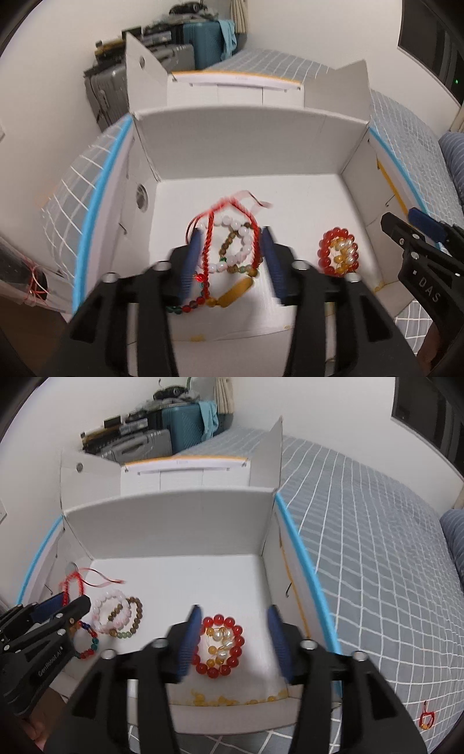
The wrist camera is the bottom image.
the open white cardboard box at (173,530) range from camera - 24.0 centimetres
line length pixel (279,496) to the open white cardboard box at (173,530) - 14.9 centimetres
extra camera distance pixel (295,473) compared to pixel (258,649) - 38.3 centimetres
lens-to-pixel (262,600) distance - 24.3 centimetres
the grey grid bedspread at (362,550) depth estimate - 33.4 centimetres
